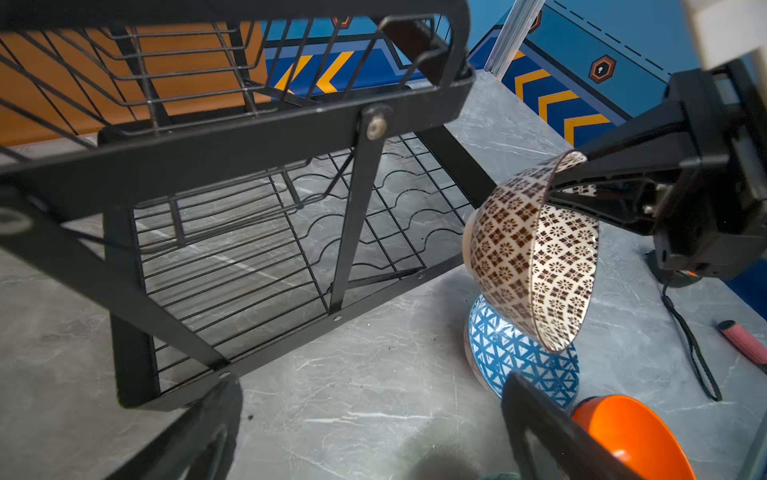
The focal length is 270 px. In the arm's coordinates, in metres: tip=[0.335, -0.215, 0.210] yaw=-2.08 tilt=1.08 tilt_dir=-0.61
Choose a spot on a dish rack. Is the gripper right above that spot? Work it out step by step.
Dish rack: pixel (209, 175)
Where the gripper would land: (332, 418)
Offset right in the image ≈ -0.056 m
Offset up in the image ≈ 0.047 m
Image right, in the arm's axes = (cos(yaw), sin(yaw)) = (cos(-2.08), sin(-2.08)) = (-0.487, -0.873)
Image up, in the arm's axes = (-sin(yaw), cos(yaw)) = (0.873, -0.487)
Move = offset right × image right + offset up × image up = -0.056 × (-0.487, -0.873) + 0.047 × (0.873, -0.487) = (0.068, 0.026) m
Target = tip + move = (0.335, -0.215) + (0.068, 0.026) = (0.403, -0.189) m
Length of the move = √(0.068² + 0.026²) = 0.073 m
Lined up (within 0.02 m)? 0.073 ≥ 0.02, so no
